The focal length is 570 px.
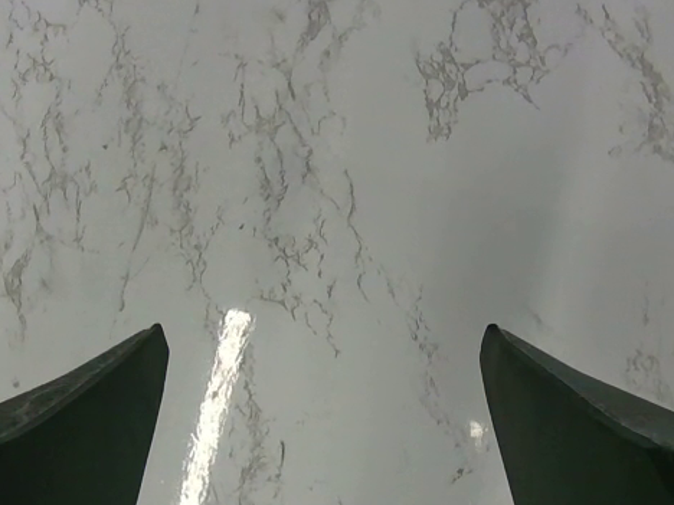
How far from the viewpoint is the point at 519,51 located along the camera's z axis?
0.290 metres

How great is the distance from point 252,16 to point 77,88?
0.115 meters

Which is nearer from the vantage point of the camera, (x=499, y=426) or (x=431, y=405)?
(x=499, y=426)

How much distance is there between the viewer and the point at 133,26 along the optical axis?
33.1 centimetres

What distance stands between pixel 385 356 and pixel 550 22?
0.623 ft

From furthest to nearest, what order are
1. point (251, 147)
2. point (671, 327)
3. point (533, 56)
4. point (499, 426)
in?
1. point (251, 147)
2. point (533, 56)
3. point (671, 327)
4. point (499, 426)

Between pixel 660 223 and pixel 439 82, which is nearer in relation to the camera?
pixel 660 223

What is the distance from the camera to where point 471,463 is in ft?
0.914

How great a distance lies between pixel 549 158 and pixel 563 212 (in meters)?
0.028

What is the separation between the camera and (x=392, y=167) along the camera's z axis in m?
0.297

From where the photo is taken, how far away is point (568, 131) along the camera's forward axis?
28.2cm

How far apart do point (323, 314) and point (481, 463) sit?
0.109m

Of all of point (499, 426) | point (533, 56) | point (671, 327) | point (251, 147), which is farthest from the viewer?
point (251, 147)

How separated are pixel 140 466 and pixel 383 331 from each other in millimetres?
178

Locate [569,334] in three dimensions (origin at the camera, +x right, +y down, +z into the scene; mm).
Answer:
(114, 40, 275)

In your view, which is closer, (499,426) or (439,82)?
(499,426)

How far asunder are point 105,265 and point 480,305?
0.690ft

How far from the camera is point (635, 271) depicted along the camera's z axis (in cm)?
27.2

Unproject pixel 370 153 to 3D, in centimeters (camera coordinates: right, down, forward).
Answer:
(1.8, -5.2, 30.0)

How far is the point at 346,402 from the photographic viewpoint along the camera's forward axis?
292 mm

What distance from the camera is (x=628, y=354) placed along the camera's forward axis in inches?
10.62

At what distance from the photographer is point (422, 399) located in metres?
0.285

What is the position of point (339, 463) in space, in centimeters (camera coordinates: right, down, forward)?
(0.1, 11.0, 29.0)
